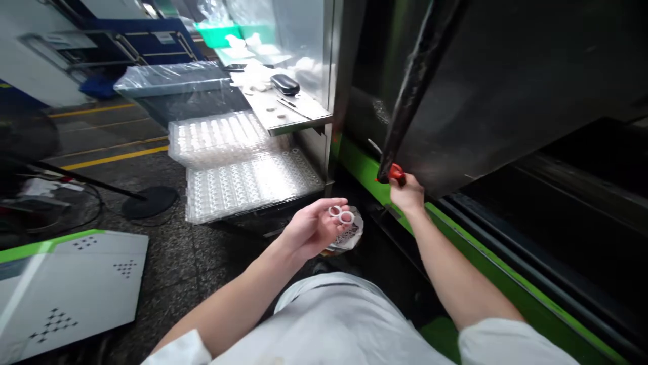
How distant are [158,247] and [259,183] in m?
1.391

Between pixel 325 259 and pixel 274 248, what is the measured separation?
1.211 meters

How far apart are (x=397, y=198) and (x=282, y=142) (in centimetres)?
63.9

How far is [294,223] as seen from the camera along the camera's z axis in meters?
0.214

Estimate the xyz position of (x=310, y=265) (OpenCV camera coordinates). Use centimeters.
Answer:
(-8.1, 81.9, 120.3)

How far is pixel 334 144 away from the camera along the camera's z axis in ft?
1.510

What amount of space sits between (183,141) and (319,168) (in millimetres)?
605

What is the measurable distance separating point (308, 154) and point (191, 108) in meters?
0.650

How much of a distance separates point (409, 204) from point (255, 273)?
31.6 cm

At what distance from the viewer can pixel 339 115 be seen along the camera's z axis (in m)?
0.366

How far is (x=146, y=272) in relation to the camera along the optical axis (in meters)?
1.175

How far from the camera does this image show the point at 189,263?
1.188m

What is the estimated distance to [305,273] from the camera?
1.156 metres

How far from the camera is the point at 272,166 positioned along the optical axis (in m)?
0.712

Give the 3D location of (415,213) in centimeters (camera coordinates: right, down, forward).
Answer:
(19.3, 7.9, 32.4)

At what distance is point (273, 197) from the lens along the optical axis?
612mm

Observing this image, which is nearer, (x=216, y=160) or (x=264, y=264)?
(x=264, y=264)

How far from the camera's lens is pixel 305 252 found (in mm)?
212

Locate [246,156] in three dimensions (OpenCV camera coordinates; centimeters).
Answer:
(-35.3, -17.2, 74.5)
